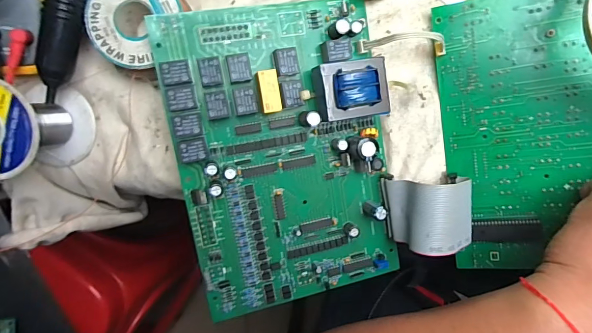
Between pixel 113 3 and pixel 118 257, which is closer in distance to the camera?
pixel 113 3

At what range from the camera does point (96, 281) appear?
1.872 ft

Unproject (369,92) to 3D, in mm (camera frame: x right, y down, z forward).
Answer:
(53, -52, 266)

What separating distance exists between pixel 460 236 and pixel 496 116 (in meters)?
0.098

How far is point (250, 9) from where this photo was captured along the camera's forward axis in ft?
0.906

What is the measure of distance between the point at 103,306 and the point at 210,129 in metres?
0.413

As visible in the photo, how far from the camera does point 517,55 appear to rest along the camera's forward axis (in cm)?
27.0

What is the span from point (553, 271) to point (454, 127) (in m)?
0.129

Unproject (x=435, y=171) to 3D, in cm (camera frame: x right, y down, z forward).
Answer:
(11.8, 0.4, 31.1)

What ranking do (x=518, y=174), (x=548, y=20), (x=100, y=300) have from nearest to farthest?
(x=548, y=20) < (x=518, y=174) < (x=100, y=300)

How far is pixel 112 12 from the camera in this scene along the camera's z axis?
28.0 cm

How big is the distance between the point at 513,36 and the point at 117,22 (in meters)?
0.292

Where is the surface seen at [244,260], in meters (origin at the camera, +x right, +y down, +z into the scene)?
(-0.038, 0.073, 0.299)

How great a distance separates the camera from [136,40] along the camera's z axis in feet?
0.930

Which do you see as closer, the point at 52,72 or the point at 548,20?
the point at 548,20

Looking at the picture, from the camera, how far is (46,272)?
533 mm

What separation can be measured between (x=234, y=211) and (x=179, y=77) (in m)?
0.104

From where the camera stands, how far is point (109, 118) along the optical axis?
31.5 cm

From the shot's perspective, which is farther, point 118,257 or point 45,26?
point 118,257

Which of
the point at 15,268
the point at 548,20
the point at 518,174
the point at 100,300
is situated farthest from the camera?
the point at 100,300

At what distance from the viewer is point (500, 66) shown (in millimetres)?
277

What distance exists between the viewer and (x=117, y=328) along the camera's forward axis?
1.968 ft

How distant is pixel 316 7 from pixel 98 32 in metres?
0.157
